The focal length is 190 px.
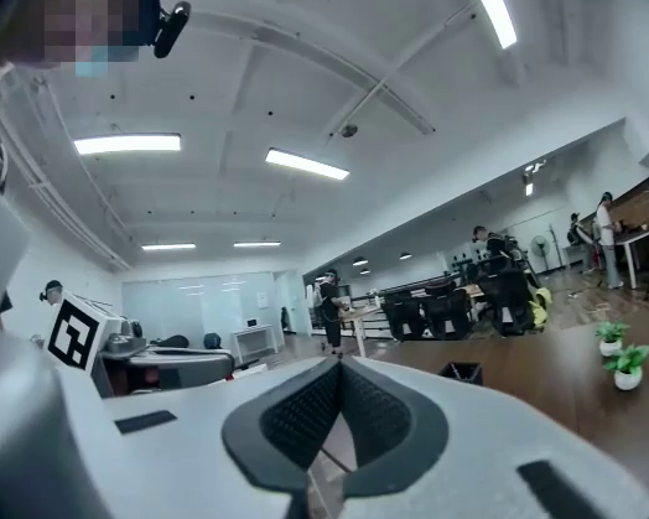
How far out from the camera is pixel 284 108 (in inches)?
87.89

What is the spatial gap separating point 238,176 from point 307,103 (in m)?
2.008

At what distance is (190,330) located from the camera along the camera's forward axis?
4381 mm

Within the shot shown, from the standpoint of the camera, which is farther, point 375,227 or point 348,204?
point 348,204

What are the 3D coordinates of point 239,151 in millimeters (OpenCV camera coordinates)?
(-1480, -1849, 2856)

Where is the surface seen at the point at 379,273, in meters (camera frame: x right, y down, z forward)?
(1.903, 0.469, 6.251)

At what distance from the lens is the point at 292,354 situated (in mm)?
4012

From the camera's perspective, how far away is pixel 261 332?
5029 millimetres

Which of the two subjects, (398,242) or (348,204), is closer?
(348,204)

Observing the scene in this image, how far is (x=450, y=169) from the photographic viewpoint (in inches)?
94.60

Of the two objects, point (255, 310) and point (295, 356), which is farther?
point (255, 310)

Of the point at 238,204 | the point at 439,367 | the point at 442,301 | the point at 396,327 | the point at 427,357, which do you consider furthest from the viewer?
the point at 238,204

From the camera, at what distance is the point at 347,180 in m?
4.126

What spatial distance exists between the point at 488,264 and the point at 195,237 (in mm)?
6596

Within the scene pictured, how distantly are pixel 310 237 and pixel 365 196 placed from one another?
266.8 centimetres

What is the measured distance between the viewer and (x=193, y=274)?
4833 millimetres

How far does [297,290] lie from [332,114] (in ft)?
16.356

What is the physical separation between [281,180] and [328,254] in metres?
2.400

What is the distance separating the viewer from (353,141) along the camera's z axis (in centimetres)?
294.0

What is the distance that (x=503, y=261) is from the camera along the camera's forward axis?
1.266 metres

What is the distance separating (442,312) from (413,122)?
2.842 m

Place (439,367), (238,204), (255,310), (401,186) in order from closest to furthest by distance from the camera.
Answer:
(439,367) < (401,186) < (238,204) < (255,310)

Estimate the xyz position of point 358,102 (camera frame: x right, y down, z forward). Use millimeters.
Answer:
(458, -2323, 2254)
